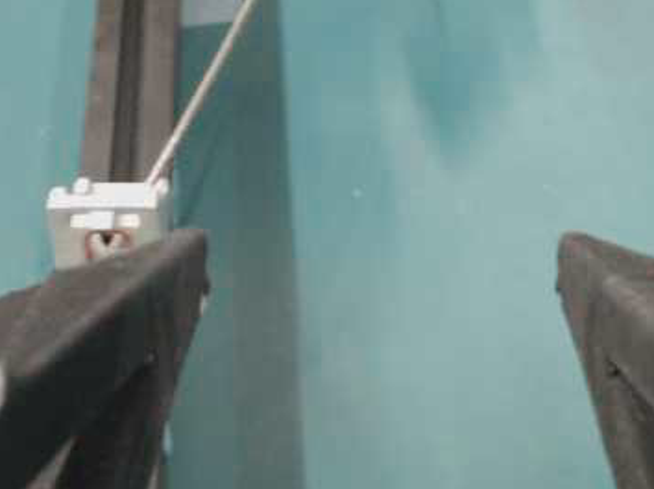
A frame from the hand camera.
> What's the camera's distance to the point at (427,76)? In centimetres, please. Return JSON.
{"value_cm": 34.2}
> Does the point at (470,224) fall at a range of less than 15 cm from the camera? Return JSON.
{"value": false}
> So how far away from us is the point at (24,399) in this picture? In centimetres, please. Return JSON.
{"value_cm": 9.7}
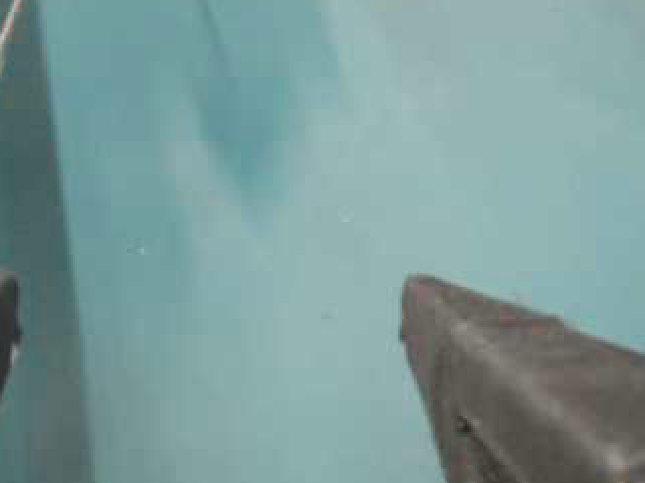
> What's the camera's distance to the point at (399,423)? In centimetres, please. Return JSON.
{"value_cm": 28.5}
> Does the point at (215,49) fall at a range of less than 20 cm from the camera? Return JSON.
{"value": false}
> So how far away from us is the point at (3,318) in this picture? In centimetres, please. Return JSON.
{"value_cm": 14.4}
